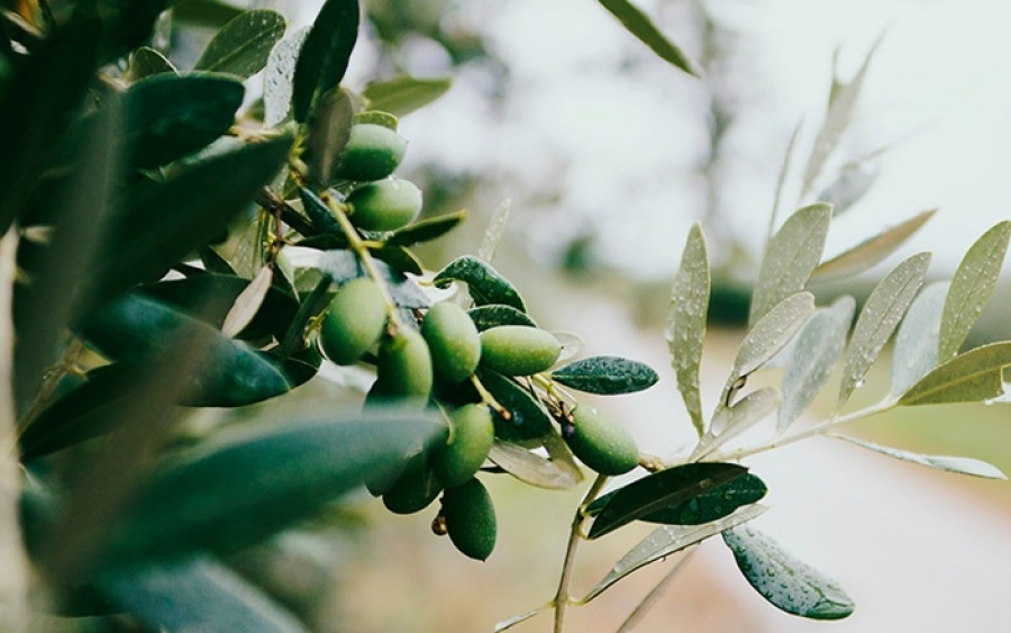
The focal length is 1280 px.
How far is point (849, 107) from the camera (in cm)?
44.1
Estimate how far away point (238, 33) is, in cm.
34.7
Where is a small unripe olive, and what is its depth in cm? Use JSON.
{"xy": [353, 320], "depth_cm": 28.1}
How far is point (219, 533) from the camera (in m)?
0.190
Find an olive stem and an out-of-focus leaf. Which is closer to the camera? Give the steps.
Olive stem: at (363, 256), depth ≈ 29.2 cm
Out-of-focus leaf: at (263, 481), depth ≈ 19.1 cm
Depths: 19.1 < 29.2
Closer: out-of-focus leaf
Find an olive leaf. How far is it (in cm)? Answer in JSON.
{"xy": [690, 322], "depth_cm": 35.0}
